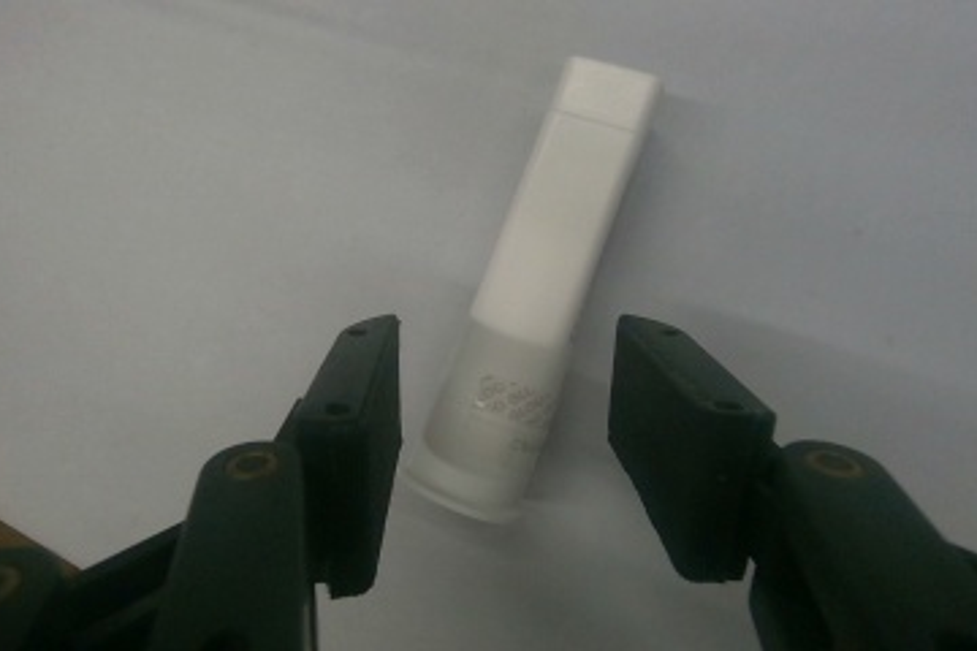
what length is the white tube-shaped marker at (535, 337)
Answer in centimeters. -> Around 8.8 cm, longest side.
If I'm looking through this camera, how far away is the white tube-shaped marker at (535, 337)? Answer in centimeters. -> It's 10.8 cm away.
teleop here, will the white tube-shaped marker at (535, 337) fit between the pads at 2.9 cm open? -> Yes.
